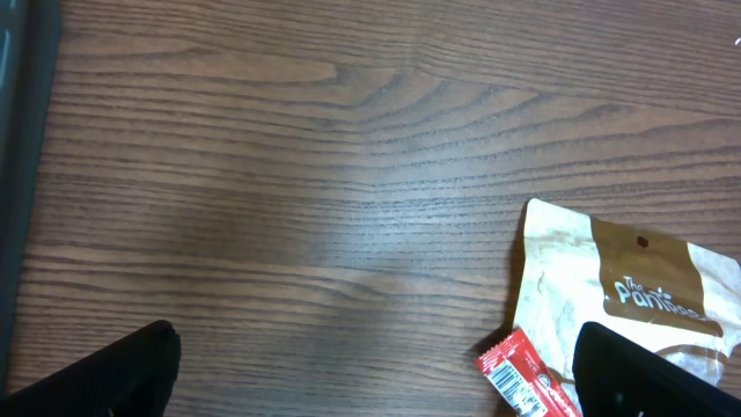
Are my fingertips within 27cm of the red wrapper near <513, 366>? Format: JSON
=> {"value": true}
